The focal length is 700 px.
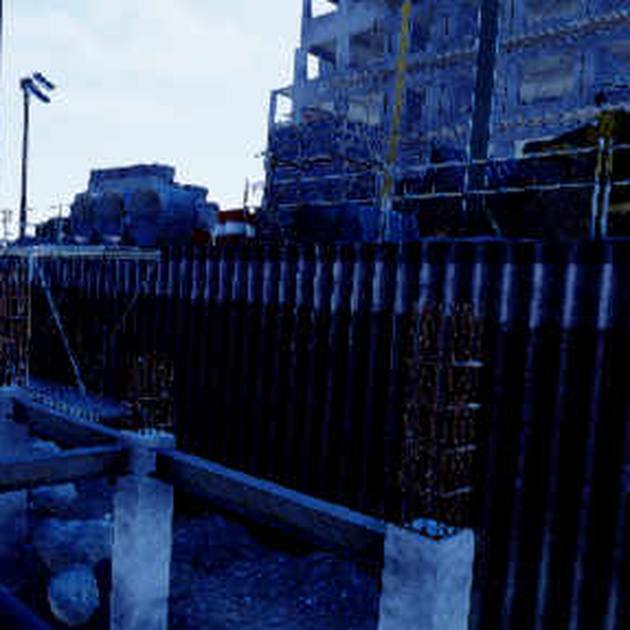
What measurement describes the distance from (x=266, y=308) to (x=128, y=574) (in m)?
6.34

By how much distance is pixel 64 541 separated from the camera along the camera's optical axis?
1337cm

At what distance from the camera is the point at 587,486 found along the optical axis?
983 centimetres

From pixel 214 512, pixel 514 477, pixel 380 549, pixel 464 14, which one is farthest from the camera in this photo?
pixel 464 14

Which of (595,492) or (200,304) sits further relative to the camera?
(200,304)

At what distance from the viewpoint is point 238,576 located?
13470mm

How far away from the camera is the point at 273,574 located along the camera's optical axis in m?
13.3

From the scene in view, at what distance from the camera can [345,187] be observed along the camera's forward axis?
1476 cm

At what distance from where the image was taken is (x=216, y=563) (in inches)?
554

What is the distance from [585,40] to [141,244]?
25965mm

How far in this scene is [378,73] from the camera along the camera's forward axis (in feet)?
138

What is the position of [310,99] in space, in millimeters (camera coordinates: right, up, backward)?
(-384, 14234, -47784)

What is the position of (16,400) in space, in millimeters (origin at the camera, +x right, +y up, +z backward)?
(-5664, -1646, -13057)

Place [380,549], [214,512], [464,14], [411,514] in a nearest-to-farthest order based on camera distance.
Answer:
[411,514], [380,549], [214,512], [464,14]

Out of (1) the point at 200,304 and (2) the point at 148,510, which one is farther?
(1) the point at 200,304

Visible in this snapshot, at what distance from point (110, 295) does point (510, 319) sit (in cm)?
1198

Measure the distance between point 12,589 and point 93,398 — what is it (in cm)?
613

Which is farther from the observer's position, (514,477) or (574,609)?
(514,477)

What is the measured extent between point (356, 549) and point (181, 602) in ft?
21.4

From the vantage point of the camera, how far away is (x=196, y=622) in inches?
462

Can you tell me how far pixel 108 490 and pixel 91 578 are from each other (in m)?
5.89

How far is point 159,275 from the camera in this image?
17411 millimetres

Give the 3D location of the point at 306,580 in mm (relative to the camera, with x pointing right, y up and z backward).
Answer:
(-181, -4941, -12752)
